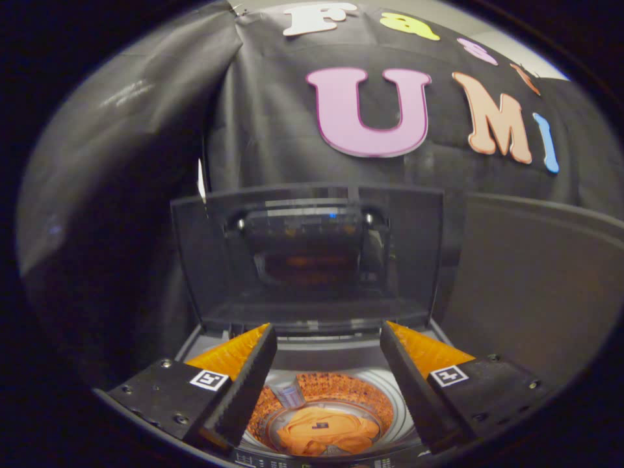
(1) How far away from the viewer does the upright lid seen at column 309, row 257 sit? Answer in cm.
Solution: 24.3 cm
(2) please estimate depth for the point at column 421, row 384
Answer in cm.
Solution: 5.8 cm
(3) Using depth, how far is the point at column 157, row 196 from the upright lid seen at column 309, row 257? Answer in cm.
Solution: 28.2 cm
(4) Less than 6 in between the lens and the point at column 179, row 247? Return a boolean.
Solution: False
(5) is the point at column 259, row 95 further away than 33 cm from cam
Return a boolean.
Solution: True
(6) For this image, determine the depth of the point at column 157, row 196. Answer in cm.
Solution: 28.4 cm
